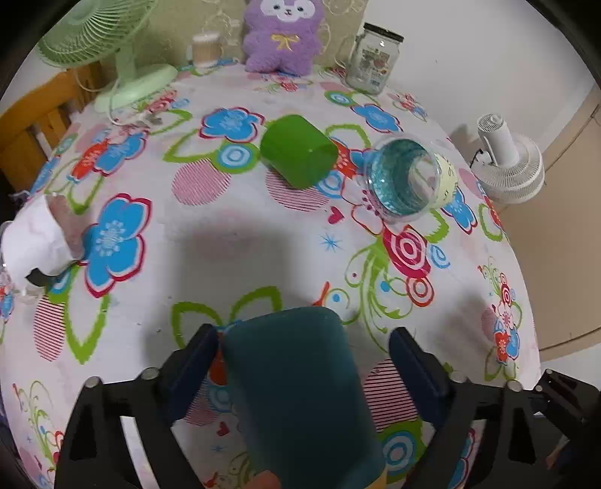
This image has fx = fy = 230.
### What is the depth value of point (190, 167) (centimetres)?
18.5

### How far off is point (337, 344) from whoever took this picture (centimetres)?
9.8

### is point (414, 106) nearer to camera compared to point (282, 138)
no

### Let me know the depth of point (469, 261). [centimetres]
20.4

